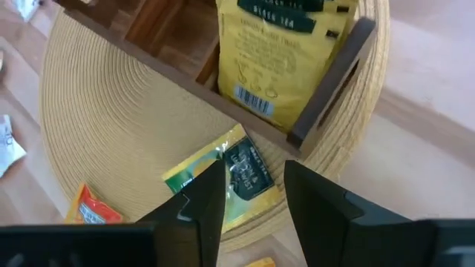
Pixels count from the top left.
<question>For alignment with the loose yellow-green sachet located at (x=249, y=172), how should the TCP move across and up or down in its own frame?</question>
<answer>Left: 0.1 in, down: 1.4 in.</answer>
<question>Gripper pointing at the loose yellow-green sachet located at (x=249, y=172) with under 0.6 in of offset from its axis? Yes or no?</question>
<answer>No.</answer>
